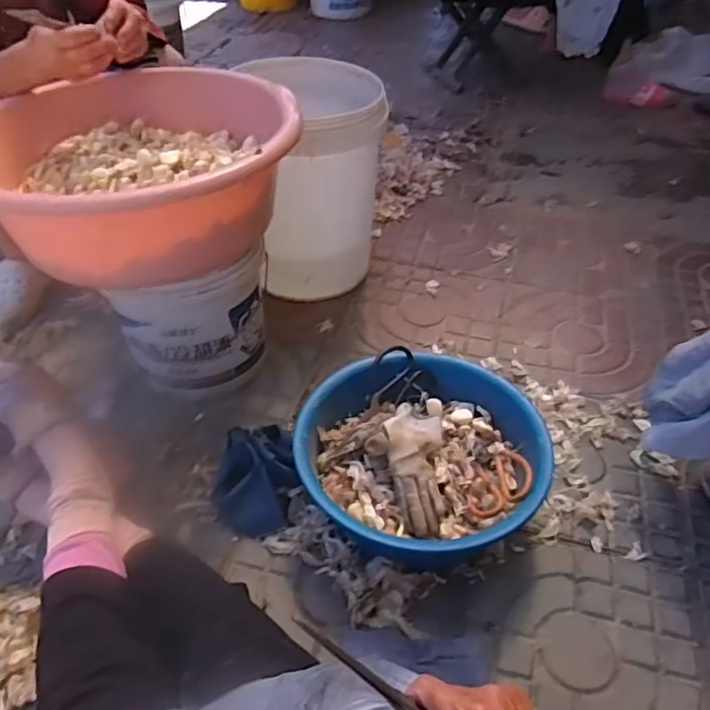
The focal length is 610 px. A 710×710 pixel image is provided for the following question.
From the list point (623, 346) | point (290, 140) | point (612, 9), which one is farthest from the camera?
point (612, 9)

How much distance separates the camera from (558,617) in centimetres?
73.6

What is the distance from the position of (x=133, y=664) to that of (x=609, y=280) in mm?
1054

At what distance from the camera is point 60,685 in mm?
538

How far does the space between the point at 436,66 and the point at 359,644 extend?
1881 millimetres

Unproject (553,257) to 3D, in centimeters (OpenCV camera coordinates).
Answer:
(41.9, -20.4, 128.1)

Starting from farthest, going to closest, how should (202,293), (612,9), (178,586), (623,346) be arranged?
1. (612,9)
2. (623,346)
3. (202,293)
4. (178,586)

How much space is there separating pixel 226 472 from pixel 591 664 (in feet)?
1.733

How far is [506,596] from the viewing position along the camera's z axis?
756mm

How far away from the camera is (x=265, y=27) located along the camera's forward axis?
2390mm

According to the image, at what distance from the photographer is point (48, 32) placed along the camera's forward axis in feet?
2.790

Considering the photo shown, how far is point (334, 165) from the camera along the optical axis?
1.035 meters

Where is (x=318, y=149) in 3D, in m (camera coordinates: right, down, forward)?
(-0.057, -0.330, 0.997)

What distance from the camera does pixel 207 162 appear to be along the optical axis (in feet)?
2.854

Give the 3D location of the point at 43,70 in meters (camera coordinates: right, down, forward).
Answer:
(-0.446, -0.407, 0.900)

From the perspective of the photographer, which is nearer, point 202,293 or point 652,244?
point 202,293

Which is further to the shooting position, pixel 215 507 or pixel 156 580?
pixel 215 507

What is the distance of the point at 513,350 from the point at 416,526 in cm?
47.5

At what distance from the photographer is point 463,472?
809mm

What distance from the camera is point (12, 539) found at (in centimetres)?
83.3

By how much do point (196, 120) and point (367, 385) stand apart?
535 mm

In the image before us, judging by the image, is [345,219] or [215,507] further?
[345,219]

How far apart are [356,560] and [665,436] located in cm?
43.7
